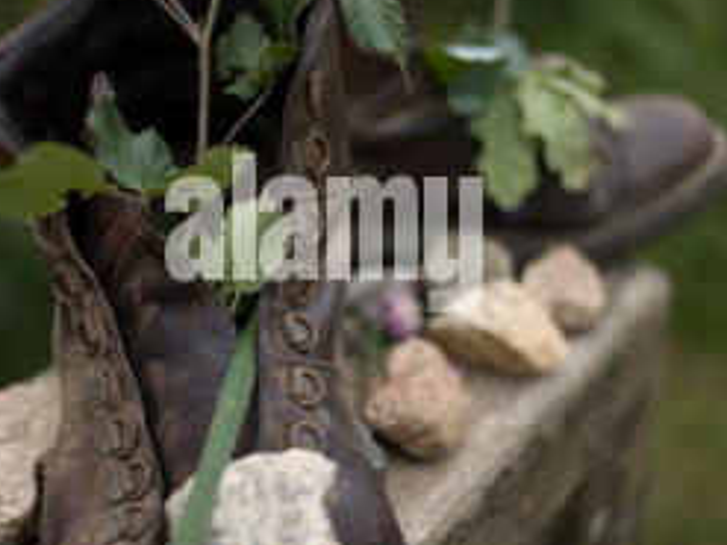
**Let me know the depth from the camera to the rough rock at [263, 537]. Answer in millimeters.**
571 millimeters.

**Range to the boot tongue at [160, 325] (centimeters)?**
63.5 centimeters.

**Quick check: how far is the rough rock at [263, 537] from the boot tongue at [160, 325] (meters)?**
0.094 meters.

